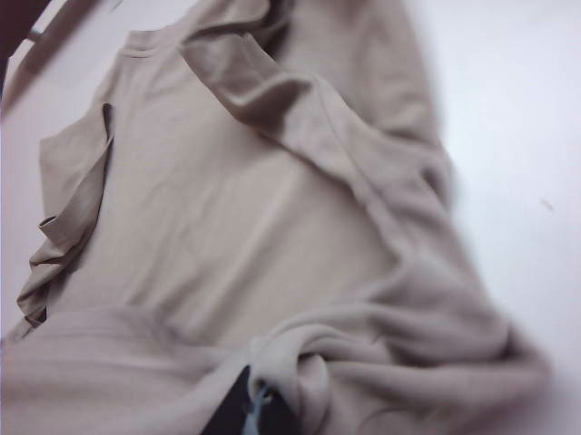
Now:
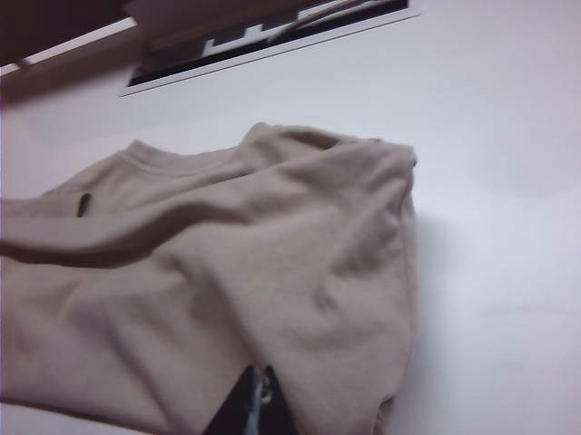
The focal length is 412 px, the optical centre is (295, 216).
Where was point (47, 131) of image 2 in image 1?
[67, 77]
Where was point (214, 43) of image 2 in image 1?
out of view
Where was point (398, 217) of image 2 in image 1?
out of view
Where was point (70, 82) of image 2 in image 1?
[72, 26]
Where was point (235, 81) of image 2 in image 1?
out of view
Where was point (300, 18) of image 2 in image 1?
out of view
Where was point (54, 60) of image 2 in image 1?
[56, 18]
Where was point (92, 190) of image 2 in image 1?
[110, 99]
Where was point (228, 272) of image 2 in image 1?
[220, 68]
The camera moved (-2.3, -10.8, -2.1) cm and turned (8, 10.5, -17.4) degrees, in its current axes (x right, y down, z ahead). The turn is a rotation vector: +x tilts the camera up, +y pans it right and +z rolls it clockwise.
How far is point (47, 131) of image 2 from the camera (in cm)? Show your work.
Match in image 1: (67, 77)
Lens distortion: small
Corrected for the turn = (67, 77) rotated by (-8, -10.5, 17.4) degrees = (22, 49)
Parallax in y = 49 - 131 = -82 px
Pixels from centre = 49 - 216 = -167 px
Depth = (focal length * move down - pixels from centre * move ahead) / parallax = (412 * (-10.8) - (-167) * (-2.1)) / (-82) = (-4449.6 - 350.7) / (-82) = -4800.3 / (-82) = 58.5 cm
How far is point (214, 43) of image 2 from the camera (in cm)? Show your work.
Match in image 1: out of view, so can't triangulate
Depth ≈ 51.3 cm
